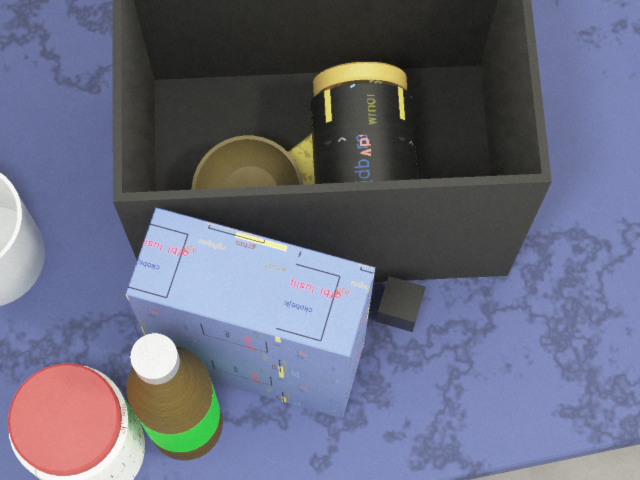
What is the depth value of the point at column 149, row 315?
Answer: 37.1 inches
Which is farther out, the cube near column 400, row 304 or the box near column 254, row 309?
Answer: the cube
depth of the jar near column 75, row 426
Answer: 37.7 inches
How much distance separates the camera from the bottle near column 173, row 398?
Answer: 36.2 inches
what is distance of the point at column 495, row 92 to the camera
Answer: 43.7 inches
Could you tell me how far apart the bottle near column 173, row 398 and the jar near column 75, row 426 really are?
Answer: 3.4 inches
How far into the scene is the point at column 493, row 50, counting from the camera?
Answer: 43.7 inches
